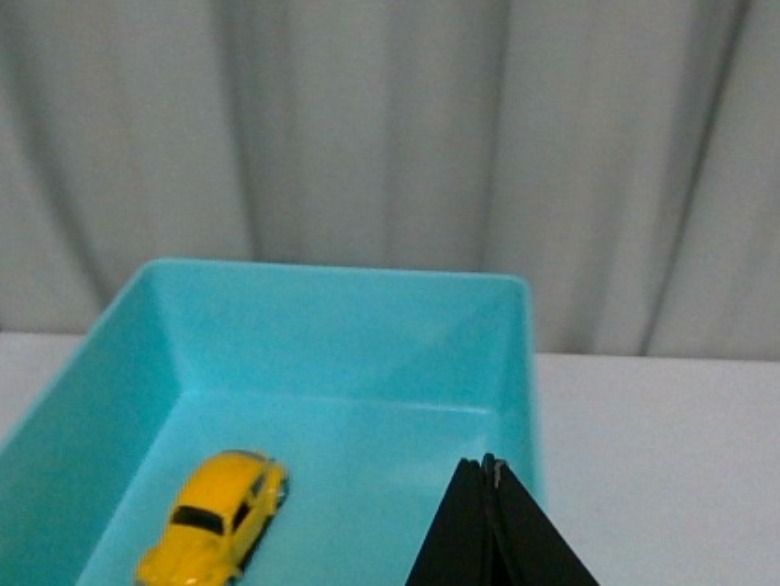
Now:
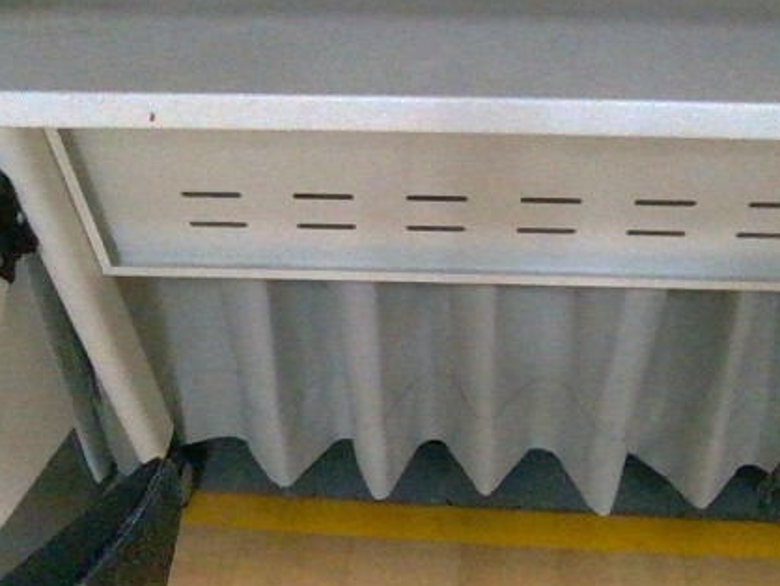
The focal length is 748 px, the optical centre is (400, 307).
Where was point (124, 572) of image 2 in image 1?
on the gripper
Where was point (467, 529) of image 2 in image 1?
hidden
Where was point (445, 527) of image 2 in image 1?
hidden
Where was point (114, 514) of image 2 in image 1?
on the gripper
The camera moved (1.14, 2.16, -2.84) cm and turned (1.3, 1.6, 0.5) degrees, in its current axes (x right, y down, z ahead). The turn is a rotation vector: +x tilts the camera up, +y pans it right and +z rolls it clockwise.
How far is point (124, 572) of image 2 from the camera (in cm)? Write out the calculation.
Same point in image 1: it moves with the camera, so can't triangulate
Depth by eye ≈ 8.3 cm
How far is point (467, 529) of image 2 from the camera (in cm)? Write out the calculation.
Same point in image 1: hidden, so can't triangulate
Depth by eye ≈ 80.9 cm
